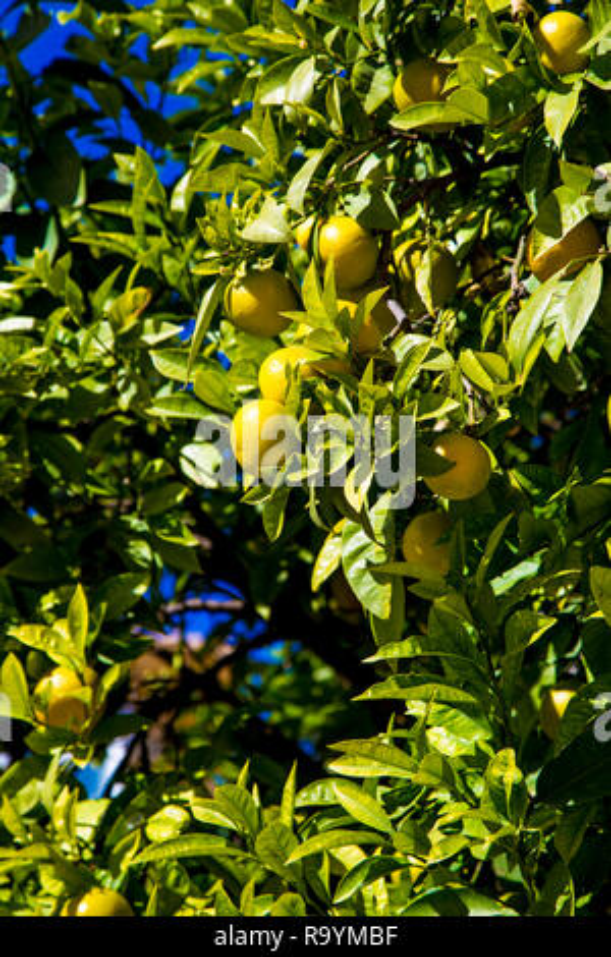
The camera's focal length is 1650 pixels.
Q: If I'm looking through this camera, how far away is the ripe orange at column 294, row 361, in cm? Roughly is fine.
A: The ripe orange at column 294, row 361 sits about 153 centimeters away.
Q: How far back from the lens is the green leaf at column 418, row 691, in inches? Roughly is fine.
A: Roughly 58 inches from the viewpoint.
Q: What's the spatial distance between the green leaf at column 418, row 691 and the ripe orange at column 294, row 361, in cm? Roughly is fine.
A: Somewhere around 32 centimeters.
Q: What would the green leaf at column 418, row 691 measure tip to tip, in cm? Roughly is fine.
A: I'd guess 10 centimeters.
